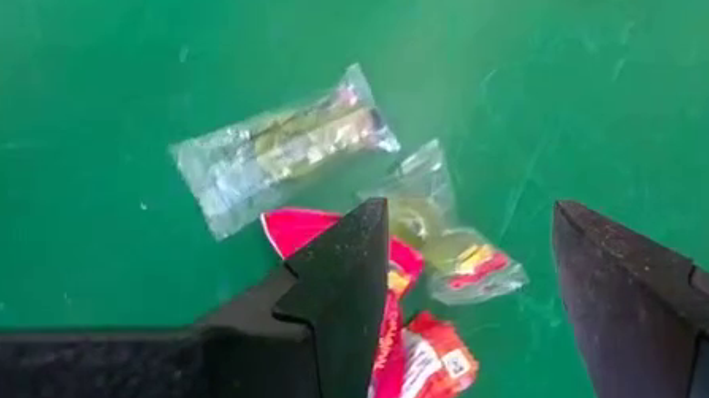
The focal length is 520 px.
### If you had to move the pale greenish crinkly-wrapped sweet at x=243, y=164 by hand to line it up with the gripper, which sideways direction in the image would you move it?
(A) right
(B) left
A

### fingertips past the pale greenish crinkly-wrapped sweet after moving the gripper 2 in forward?
(A) Yes
(B) No
B

